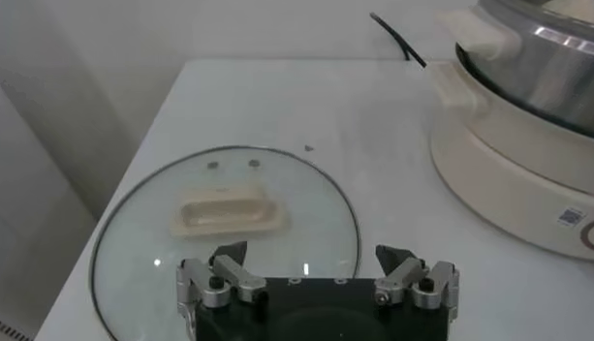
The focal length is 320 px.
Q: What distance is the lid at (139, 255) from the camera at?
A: Roughly 33.1 centimetres.
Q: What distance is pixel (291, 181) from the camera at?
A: Roughly 40.8 centimetres.
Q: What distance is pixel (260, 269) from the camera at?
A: Roughly 32.4 centimetres.
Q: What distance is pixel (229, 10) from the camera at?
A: Roughly 58.2 centimetres.
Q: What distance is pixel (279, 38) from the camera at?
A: Roughly 61.9 centimetres.
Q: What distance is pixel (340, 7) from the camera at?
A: Roughly 58.3 centimetres.
